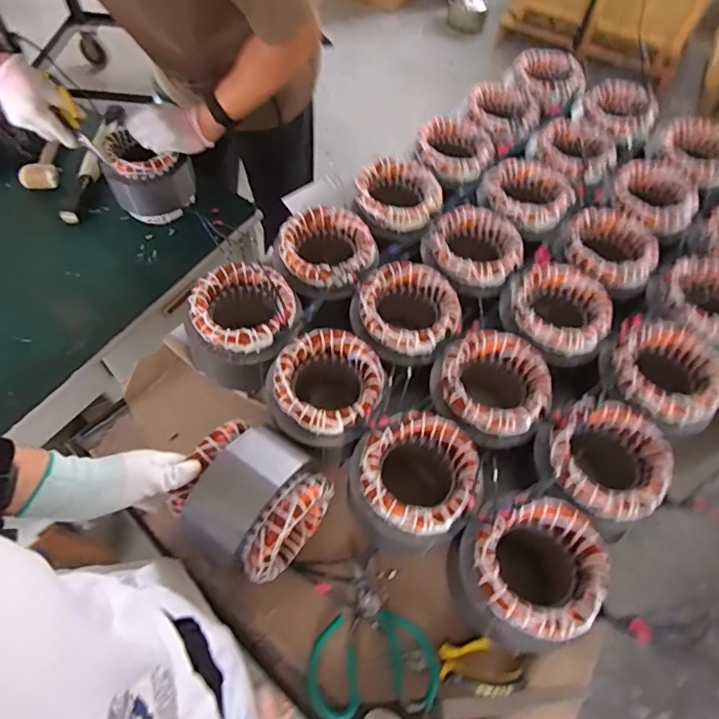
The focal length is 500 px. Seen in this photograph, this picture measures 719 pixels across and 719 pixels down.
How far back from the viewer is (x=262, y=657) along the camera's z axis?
57.5cm

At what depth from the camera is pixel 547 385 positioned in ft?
2.029

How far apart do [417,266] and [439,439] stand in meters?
0.249

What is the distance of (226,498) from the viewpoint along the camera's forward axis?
0.512 m

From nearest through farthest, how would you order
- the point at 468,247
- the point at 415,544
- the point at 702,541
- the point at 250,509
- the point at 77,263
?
the point at 250,509, the point at 415,544, the point at 468,247, the point at 77,263, the point at 702,541

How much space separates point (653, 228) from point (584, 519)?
0.490 metres

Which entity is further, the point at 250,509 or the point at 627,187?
the point at 627,187

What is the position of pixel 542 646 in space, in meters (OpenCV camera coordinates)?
(0.205, 0.322, 0.563)

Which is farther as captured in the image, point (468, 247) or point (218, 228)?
point (218, 228)

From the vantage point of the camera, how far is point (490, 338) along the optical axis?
64.6cm

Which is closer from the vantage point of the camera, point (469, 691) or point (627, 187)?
point (469, 691)

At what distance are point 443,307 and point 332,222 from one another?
21.5cm

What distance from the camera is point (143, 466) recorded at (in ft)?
1.626

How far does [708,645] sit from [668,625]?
0.107 meters

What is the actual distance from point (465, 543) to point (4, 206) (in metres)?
1.095

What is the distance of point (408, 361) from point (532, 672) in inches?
15.25

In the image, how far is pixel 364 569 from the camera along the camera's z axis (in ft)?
2.038

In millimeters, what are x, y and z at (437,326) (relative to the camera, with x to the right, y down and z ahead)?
(102, -43, 653)

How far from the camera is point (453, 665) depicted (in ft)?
1.849

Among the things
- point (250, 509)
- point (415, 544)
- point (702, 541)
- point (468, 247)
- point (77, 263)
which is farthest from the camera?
point (702, 541)

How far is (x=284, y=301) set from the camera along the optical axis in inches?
26.07

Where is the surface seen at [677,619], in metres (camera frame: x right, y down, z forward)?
(0.971, 0.792, 1.528)

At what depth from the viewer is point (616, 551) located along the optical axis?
1729 mm
